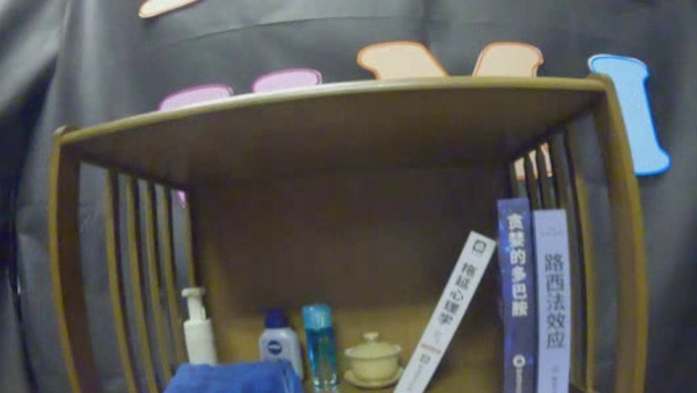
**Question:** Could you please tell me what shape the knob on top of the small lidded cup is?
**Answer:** The knob on the lid looks small and rounded.

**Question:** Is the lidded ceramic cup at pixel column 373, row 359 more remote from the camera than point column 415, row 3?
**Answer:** no

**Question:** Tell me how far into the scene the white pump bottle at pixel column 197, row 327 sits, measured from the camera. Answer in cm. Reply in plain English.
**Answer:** Looks like 57.2 centimeters.

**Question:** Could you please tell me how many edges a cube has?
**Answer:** A cube has twelve edges.

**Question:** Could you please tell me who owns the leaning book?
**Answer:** Sorry, the photo can't show that.

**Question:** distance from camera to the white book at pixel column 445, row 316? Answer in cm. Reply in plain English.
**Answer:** It's 48.7 centimeters away.

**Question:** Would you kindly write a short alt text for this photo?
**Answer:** A brown wooden shelf holds books, bottles, a small lidded cup and a folded blue cloth in front of a dark curtain.

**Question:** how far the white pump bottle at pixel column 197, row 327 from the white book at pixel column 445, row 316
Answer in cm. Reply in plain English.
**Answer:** Looks like 35.0 centimeters.

